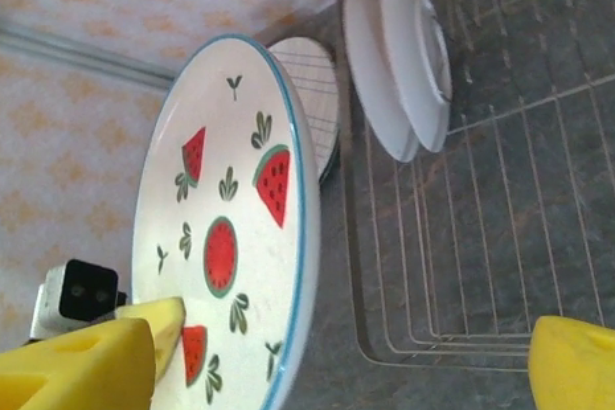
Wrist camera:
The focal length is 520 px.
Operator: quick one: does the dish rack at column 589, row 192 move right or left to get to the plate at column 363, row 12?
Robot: Left.
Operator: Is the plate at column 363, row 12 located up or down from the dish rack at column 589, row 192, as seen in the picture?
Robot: Up.
